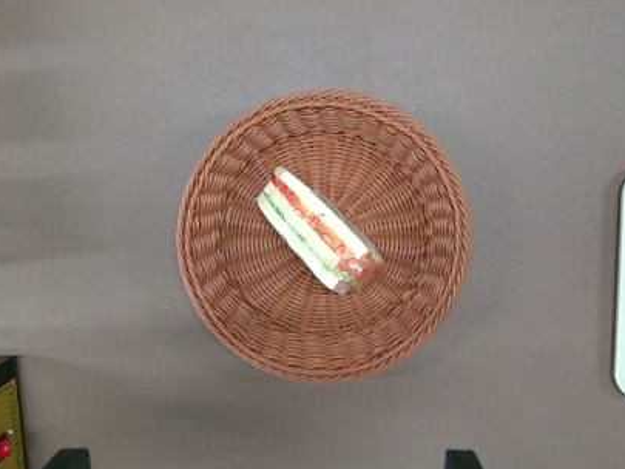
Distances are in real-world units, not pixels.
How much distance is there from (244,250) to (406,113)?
0.214 meters

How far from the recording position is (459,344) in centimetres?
63.9

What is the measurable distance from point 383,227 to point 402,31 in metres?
0.195

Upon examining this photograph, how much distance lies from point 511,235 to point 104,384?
463mm

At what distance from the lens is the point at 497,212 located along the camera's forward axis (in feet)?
2.051

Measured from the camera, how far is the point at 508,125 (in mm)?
615

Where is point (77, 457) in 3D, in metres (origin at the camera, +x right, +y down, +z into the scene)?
(-0.054, 0.051, 0.134)

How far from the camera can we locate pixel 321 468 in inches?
25.46

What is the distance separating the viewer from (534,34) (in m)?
0.605

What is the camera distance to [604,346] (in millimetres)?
639

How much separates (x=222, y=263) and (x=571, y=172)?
1.215 ft

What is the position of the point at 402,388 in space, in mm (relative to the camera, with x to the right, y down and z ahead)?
(97, 167, 641)

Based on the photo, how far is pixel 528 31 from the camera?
0.604 meters

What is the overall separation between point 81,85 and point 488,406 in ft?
1.780

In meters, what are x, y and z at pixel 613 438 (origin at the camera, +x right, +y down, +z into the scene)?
(0.336, 0.229, 0.651)

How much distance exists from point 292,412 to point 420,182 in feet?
0.920

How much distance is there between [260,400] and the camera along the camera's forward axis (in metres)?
0.639

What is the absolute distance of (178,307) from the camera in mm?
630
